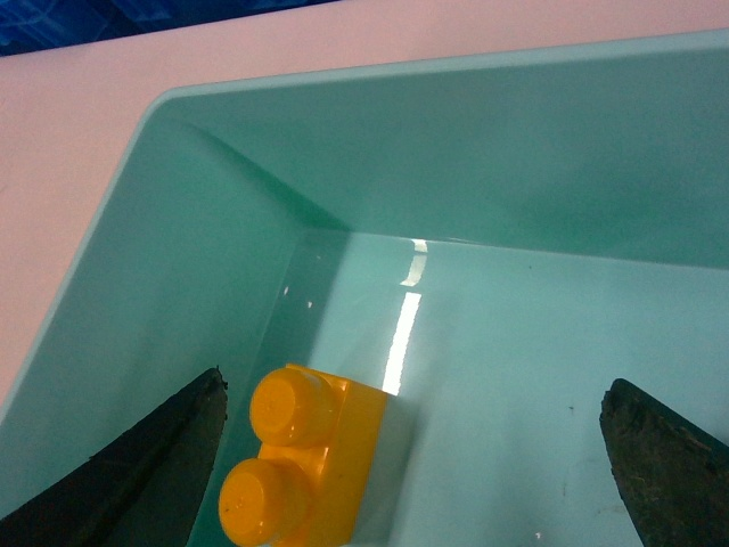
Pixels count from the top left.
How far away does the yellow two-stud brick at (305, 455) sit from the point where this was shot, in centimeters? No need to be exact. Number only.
16

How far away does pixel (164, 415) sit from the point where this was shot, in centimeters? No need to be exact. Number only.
8

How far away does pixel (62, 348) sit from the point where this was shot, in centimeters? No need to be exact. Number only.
16

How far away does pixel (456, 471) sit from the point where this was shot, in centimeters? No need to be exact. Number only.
18

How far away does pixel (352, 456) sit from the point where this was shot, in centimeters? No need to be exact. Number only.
18

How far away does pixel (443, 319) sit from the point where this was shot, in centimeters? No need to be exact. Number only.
20

